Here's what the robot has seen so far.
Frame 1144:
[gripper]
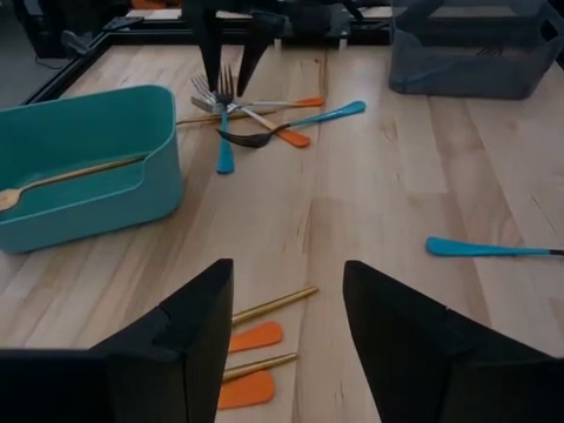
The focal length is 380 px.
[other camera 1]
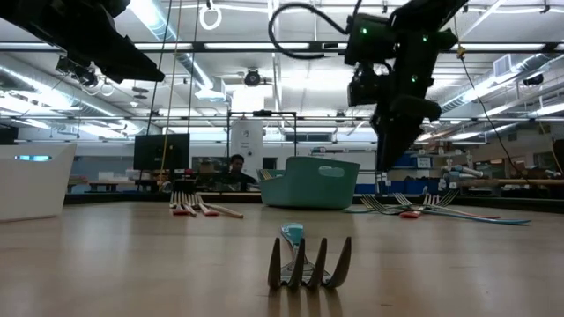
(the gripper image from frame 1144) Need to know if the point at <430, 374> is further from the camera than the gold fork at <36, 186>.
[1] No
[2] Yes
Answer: [1]
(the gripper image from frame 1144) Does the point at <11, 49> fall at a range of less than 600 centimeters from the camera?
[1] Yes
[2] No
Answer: [1]
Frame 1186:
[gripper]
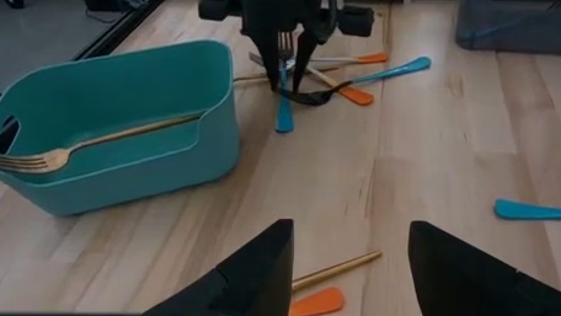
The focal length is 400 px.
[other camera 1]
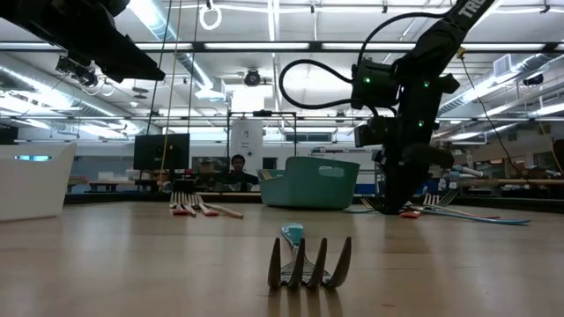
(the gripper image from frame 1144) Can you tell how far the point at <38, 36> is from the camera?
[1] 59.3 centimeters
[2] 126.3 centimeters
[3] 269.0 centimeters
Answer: [3]
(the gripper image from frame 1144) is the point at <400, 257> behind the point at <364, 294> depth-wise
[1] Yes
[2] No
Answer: [1]
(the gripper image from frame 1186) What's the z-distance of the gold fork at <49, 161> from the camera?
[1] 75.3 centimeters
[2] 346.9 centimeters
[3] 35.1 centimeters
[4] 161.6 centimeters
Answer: [3]
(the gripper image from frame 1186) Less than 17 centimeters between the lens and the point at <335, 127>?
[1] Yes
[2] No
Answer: [2]
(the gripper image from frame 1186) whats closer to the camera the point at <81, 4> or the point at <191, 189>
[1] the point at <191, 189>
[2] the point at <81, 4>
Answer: [1]
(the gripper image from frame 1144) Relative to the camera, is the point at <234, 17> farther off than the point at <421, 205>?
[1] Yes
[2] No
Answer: [1]
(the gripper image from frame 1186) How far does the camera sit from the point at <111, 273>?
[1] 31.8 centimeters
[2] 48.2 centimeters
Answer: [1]
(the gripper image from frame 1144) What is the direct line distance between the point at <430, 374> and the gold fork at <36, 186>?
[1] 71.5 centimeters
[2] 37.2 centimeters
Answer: [2]
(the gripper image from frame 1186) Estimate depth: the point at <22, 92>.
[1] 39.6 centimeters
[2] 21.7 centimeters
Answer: [1]
